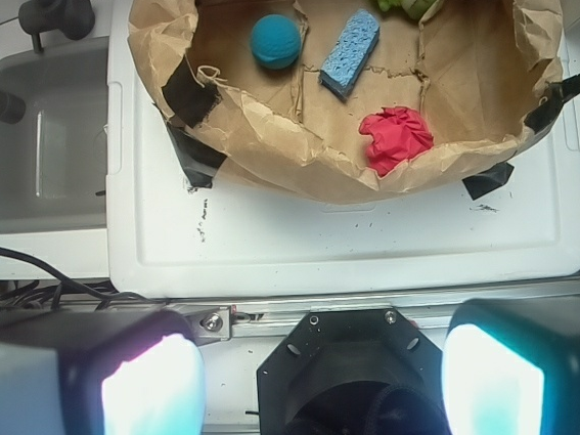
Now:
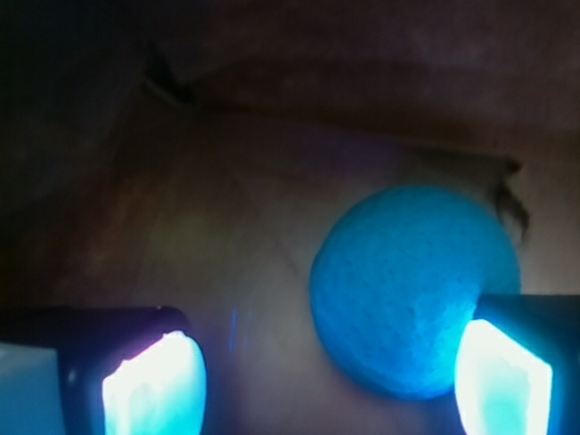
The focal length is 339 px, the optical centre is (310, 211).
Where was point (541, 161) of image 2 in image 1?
[312, 3]
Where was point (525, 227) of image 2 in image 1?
[308, 22]
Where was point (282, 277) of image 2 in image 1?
[244, 51]
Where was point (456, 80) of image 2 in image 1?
out of view
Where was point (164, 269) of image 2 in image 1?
[207, 58]
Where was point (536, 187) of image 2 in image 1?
[311, 11]
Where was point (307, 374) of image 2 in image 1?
[256, 73]
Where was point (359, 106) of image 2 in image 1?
out of view
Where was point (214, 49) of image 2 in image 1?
out of view
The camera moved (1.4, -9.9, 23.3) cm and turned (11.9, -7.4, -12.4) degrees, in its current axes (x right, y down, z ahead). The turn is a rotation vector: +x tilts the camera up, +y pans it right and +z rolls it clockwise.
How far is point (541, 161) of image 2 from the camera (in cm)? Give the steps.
In image 1: (312, 3)
Lens distortion: too large to triangulate
Depth by eye ≈ 8.5 cm
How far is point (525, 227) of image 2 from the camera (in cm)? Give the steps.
In image 1: (308, 22)
Lens distortion: too large to triangulate
Depth by eye ≈ 8.2 cm
